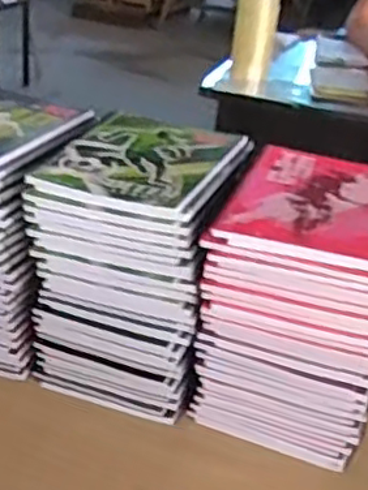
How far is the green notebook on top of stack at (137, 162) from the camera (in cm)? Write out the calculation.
Edges: (25, 182), (252, 142)
Real size: about 22.1 cm
Size in the image = sqrt((252 - 25)^2 + (182 - 142)^2) = 230 px
Focal length: about 750 px
Distance from the camera = focal length * real size / size in the image = 750 * 22.1 / 230 = 72.1 cm
